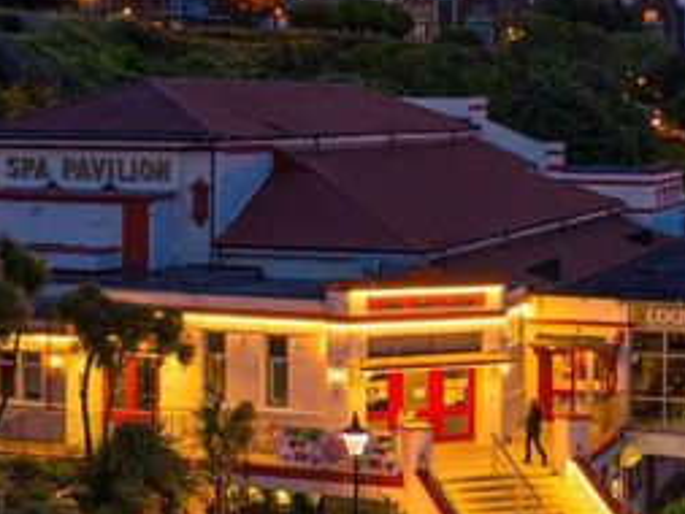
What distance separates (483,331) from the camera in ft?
106

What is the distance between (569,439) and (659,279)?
8414 mm

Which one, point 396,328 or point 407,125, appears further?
point 407,125

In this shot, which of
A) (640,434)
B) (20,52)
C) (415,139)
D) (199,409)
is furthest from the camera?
(20,52)

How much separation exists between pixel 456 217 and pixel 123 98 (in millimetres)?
8684

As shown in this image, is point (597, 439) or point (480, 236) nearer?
point (597, 439)

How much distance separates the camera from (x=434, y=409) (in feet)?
106

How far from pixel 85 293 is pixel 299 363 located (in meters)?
4.83

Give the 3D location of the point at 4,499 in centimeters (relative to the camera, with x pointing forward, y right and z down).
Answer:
(2613, -529, 378)

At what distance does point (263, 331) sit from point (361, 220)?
626 cm

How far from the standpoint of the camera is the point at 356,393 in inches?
1225

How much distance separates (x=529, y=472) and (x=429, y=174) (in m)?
14.7

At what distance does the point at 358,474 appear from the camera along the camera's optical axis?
27.1m

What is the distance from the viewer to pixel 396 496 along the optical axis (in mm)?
29191

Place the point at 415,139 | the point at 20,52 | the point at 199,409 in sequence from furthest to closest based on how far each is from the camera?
the point at 20,52 → the point at 415,139 → the point at 199,409

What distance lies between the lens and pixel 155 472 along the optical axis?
25101 millimetres

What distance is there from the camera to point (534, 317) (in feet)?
114

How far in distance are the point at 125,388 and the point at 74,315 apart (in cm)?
462

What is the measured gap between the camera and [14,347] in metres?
32.4

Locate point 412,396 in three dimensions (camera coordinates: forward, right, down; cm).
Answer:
(3193, 137, 269)

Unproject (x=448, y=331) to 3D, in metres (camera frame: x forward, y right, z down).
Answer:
(31.88, 2.05, 1.44)

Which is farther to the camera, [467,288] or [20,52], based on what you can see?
[20,52]

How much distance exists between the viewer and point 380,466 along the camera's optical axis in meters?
29.4
